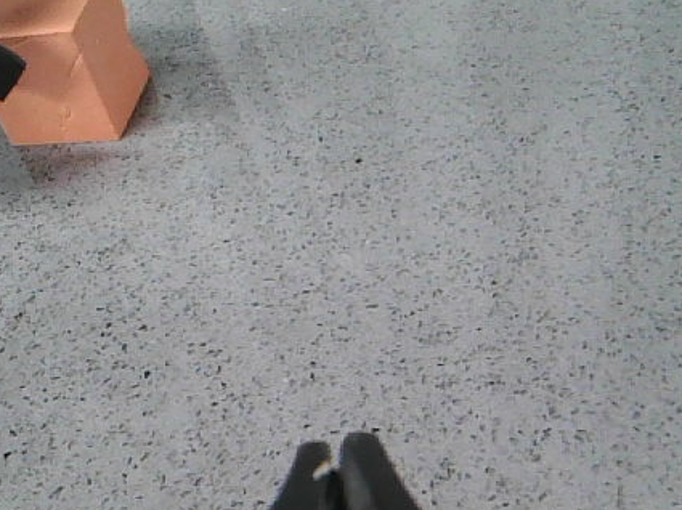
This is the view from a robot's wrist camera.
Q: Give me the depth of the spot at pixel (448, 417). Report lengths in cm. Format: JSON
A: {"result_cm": 26.4}
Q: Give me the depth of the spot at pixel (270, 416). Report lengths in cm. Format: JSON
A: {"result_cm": 27.5}
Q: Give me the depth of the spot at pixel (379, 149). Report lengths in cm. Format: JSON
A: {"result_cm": 37.1}
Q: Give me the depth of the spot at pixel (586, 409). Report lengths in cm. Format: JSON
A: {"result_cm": 25.8}
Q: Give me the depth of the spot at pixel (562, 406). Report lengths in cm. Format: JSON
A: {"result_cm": 26.0}
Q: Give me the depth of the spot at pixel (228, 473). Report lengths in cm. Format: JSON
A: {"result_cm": 26.1}
